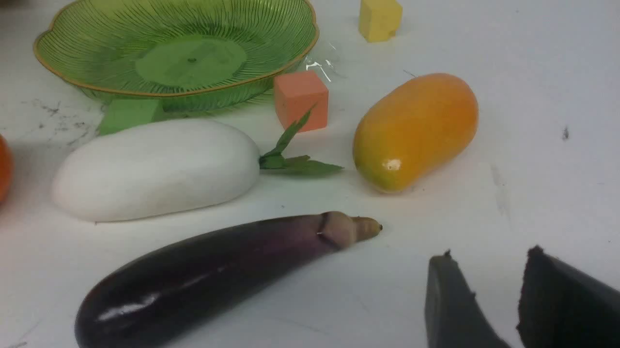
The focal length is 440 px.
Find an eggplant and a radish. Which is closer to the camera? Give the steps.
Eggplant: at (181, 283), depth ≈ 20.0 cm
Radish: at (173, 166), depth ≈ 25.9 cm
Compare the depths: 20.0 < 25.9
Closer to the camera: eggplant
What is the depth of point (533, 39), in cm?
48.2
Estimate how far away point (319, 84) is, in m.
0.340
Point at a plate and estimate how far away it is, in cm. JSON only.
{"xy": [196, 53], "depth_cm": 44.5}
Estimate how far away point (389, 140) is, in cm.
26.8
